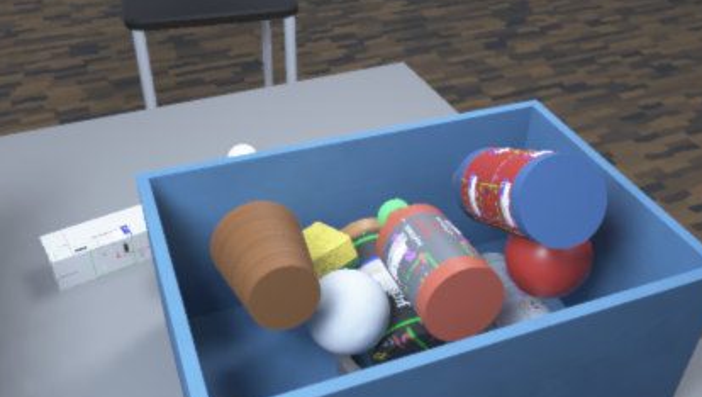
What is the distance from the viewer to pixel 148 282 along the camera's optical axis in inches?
28.78

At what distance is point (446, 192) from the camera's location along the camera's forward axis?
71.4 centimetres

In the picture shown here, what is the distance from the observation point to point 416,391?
447mm

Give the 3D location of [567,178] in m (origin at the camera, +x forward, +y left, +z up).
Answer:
(0.497, -0.152, 0.014)

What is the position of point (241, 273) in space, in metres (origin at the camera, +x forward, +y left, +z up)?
(0.492, 0.074, -0.052)

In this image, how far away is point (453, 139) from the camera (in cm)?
67.7

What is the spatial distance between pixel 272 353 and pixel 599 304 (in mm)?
306

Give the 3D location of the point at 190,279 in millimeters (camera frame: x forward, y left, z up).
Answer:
(660, 145, -74)

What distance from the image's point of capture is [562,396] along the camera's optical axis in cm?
52.0

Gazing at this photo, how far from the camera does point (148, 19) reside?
5.830 ft

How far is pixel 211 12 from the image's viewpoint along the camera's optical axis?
71.58 inches

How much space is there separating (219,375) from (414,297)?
0.702 ft

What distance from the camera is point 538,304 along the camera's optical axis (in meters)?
0.608

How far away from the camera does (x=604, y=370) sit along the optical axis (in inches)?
20.51
